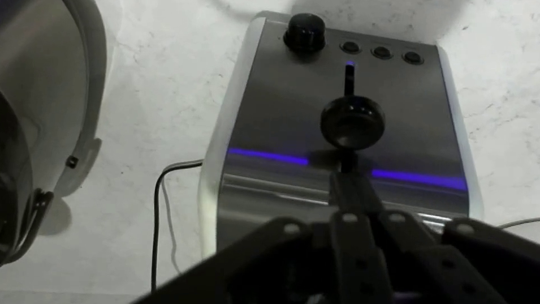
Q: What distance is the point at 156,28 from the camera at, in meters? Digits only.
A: 0.364
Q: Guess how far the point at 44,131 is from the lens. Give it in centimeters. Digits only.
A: 33.0
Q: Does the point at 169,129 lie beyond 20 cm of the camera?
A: yes
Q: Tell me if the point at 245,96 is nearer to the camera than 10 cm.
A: no
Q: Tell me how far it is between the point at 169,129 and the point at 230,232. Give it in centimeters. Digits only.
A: 26.2
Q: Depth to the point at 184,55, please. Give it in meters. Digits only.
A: 0.379
